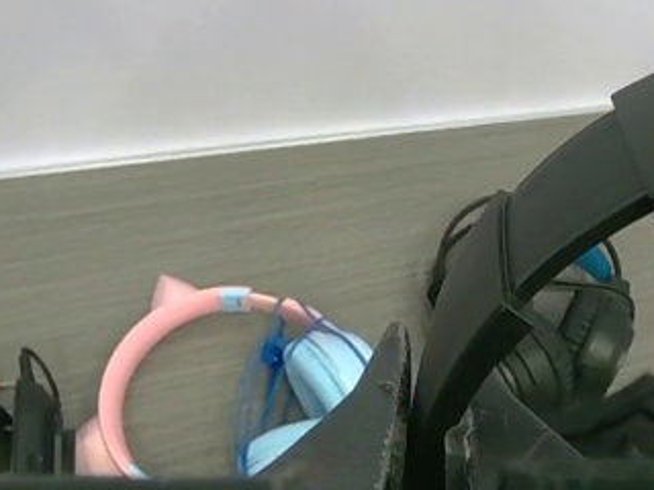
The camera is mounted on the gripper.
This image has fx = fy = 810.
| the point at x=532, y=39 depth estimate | 76.4 centimetres |
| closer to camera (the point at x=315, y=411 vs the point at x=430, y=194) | The point at x=315, y=411 |
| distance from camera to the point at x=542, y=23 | 74.7 centimetres |
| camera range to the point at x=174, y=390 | 63.4 centimetres |
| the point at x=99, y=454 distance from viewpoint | 58.0 centimetres |
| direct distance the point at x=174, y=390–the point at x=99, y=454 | 7.6 centimetres |
